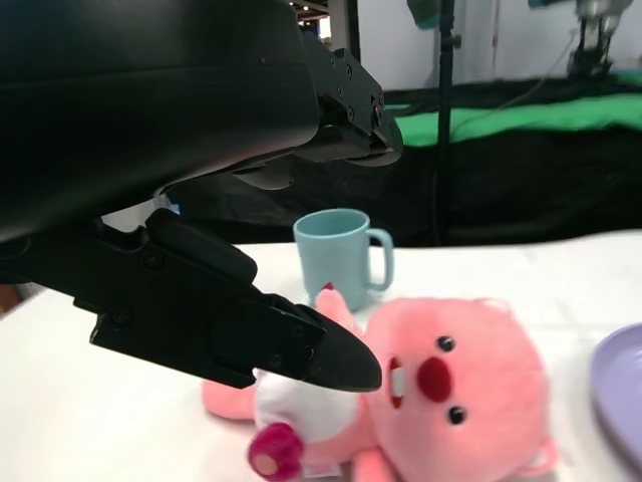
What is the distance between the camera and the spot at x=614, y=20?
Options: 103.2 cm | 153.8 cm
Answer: 103.2 cm
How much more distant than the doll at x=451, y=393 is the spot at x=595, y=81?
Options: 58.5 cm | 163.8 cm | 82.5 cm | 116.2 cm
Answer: 82.5 cm
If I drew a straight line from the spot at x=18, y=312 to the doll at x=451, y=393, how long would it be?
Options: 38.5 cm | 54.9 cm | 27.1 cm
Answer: 54.9 cm
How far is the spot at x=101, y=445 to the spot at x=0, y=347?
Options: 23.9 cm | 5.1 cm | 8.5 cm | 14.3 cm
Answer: 23.9 cm
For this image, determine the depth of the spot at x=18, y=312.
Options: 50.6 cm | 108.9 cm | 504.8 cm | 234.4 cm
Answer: 50.6 cm
